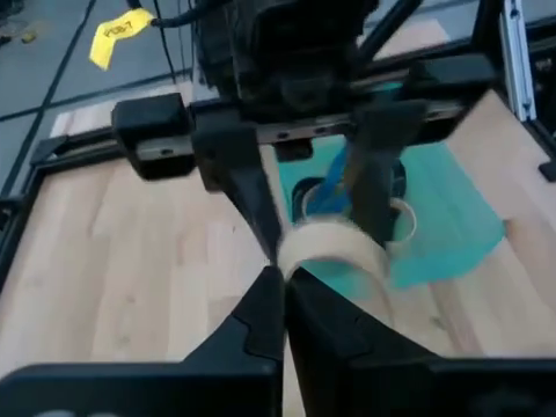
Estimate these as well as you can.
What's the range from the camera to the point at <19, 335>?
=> Estimated at 0.432 metres.
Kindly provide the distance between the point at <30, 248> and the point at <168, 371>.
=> It comes to 0.601 metres.
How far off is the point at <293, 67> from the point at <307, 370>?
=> About 0.142 metres.
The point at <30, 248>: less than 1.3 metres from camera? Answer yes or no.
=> yes
